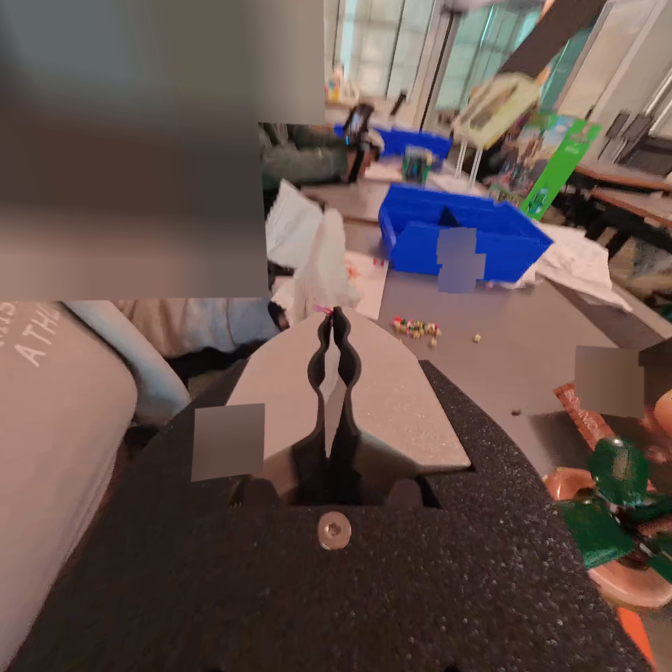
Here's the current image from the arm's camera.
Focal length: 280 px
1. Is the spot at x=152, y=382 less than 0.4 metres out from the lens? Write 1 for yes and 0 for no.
1
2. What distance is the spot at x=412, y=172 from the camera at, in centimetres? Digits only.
109.3
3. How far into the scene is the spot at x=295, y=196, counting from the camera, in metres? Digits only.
0.152
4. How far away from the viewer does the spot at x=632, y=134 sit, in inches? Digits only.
159.3
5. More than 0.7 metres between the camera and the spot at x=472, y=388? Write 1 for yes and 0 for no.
0
